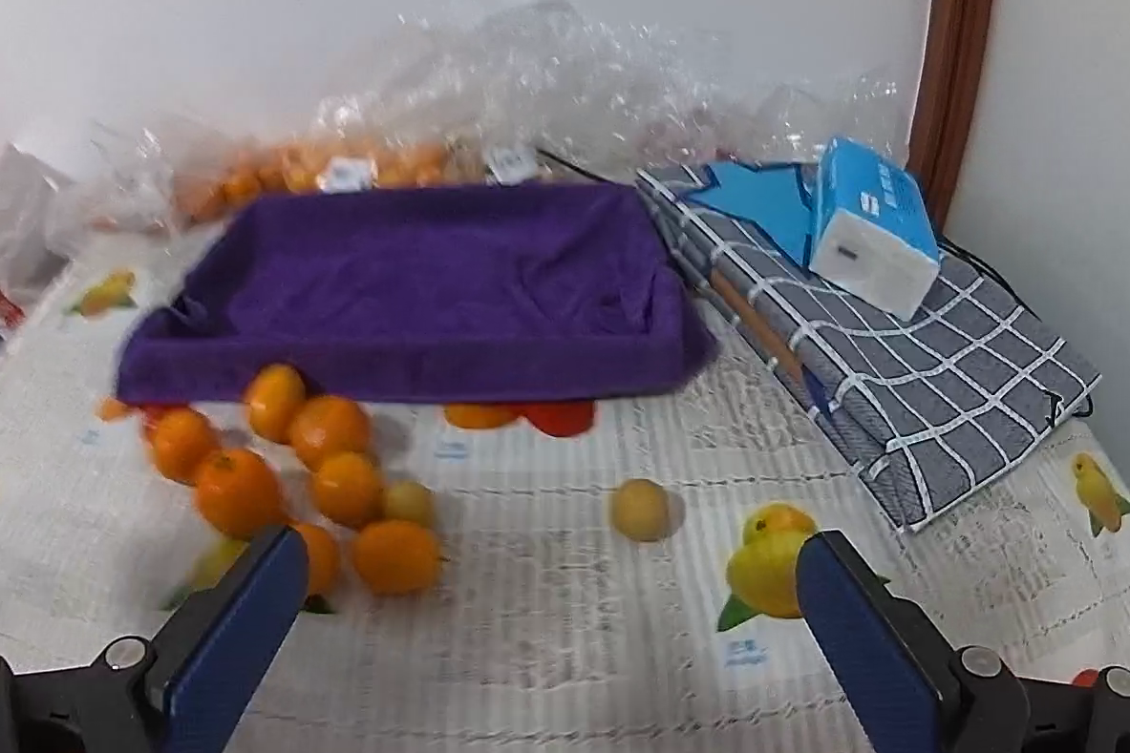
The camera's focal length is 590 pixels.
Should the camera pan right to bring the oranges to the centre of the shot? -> no
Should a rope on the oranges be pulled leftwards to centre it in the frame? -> no
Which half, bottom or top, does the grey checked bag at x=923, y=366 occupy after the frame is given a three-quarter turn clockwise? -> top
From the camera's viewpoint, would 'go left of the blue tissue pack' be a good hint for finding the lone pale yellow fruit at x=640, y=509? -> yes
